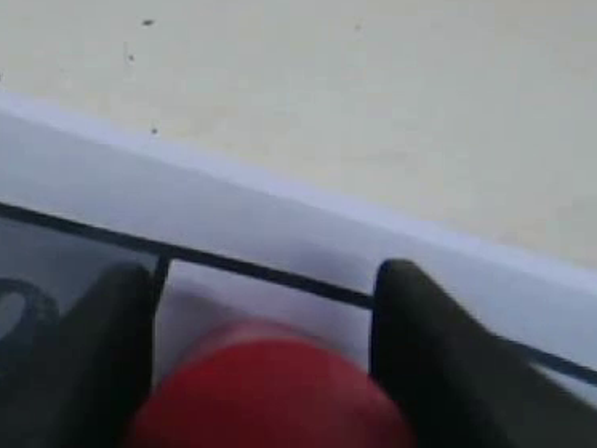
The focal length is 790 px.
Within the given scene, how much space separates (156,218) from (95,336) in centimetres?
5.1

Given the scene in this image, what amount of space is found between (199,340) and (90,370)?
0.149ft

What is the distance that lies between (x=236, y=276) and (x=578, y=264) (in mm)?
61

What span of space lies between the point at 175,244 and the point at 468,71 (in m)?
0.064

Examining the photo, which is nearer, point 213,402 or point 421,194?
point 213,402

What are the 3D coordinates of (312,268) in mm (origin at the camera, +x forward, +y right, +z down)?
(143, 2, 8)

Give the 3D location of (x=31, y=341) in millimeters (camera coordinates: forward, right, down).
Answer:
(137, -46, 20)

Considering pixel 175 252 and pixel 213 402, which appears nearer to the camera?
pixel 213 402

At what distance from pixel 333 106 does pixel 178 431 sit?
0.240 feet

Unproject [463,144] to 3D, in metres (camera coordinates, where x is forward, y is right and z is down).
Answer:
(0.148, 0.030, -0.015)

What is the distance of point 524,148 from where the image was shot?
0.150m

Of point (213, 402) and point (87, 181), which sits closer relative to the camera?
point (213, 402)

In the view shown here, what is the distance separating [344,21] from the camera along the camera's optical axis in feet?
0.486

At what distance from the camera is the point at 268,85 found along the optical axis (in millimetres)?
146

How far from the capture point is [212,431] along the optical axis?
0.093 meters

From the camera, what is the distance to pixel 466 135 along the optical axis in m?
0.149

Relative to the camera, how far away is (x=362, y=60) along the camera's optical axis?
0.148 m

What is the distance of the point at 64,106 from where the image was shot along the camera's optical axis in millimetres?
141

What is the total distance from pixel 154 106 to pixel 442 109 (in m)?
0.054

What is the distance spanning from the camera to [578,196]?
15.0 centimetres

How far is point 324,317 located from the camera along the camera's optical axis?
0.143m
